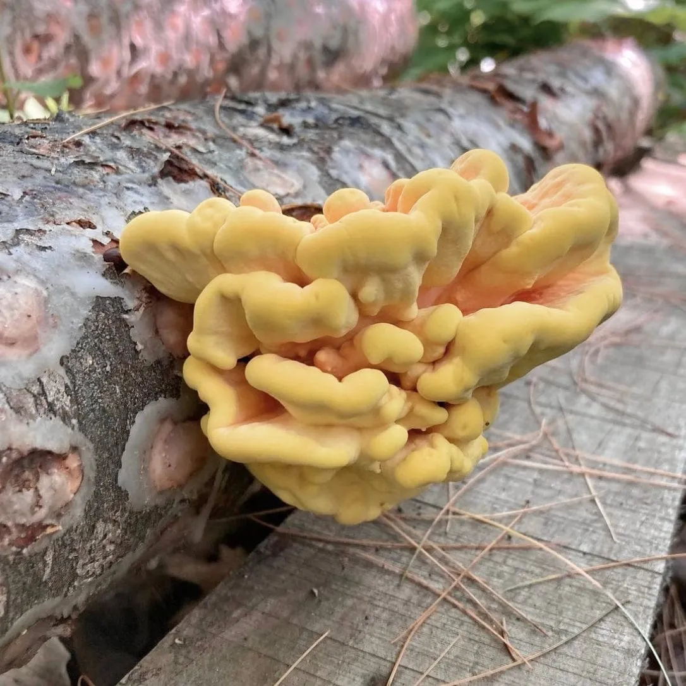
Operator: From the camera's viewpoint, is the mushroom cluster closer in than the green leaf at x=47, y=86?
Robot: yep
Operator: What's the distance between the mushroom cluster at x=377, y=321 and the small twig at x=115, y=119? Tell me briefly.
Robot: They're about 15.4 centimetres apart.
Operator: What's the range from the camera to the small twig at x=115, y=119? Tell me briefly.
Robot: Its depth is about 42.2 centimetres.
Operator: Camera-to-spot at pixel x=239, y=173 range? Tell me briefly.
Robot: Its depth is about 43.0 centimetres.
